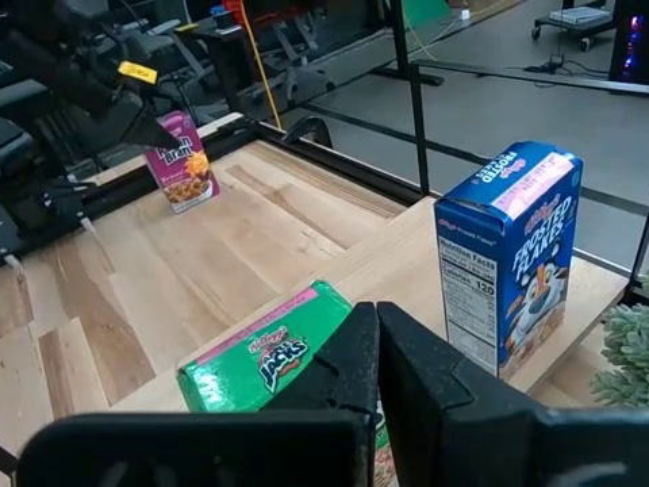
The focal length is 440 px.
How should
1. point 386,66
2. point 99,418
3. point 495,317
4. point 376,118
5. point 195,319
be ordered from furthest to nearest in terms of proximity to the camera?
point 386,66, point 376,118, point 195,319, point 495,317, point 99,418

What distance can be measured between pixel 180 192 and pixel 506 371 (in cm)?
51.6

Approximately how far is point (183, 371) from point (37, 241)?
0.603 metres

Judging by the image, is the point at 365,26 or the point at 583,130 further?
the point at 365,26

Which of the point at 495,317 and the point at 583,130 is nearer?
the point at 495,317

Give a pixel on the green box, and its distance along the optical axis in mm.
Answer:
(269, 359), 165 mm

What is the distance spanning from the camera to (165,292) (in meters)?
0.501

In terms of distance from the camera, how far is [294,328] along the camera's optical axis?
0.571 feet

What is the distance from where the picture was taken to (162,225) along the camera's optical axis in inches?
24.82

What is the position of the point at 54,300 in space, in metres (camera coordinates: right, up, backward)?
(-0.328, -0.070, -0.542)

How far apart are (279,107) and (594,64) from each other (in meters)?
2.360

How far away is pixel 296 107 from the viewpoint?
3.593m

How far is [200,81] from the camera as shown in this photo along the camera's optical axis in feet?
11.311

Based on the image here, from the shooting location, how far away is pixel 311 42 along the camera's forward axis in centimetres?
357.2

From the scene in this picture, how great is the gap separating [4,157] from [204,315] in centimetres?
36.3

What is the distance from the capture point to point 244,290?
47.1 cm

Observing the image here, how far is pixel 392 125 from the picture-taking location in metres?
3.014

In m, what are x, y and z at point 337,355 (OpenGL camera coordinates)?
(0.002, -0.019, -0.075)
